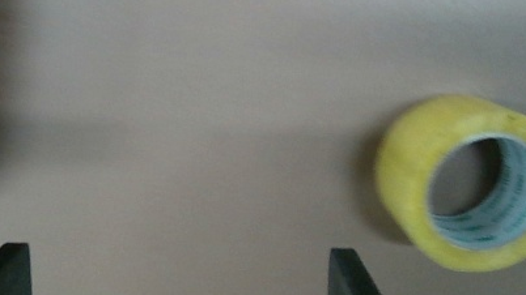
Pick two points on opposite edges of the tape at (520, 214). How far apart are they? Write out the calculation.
Physical size ≈ 10.8 cm
Edges: (440, 263), (502, 108)
Size in pixels = √((502 − 440)² + (263 − 108)²) = 167 px
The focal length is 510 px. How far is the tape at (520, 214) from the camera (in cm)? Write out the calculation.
Distance from the camera = focal length × physical size / size in pixels = 510 × 10.8 / 167 = 33.0 cm
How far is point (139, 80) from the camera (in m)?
0.347
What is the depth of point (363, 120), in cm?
35.7
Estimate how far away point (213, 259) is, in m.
0.374
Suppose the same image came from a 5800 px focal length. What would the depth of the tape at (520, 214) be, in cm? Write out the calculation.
Distance from the camera = focal length × physical size / size in pixels = 5800 × 10.8 / 167 = 375.1 cm
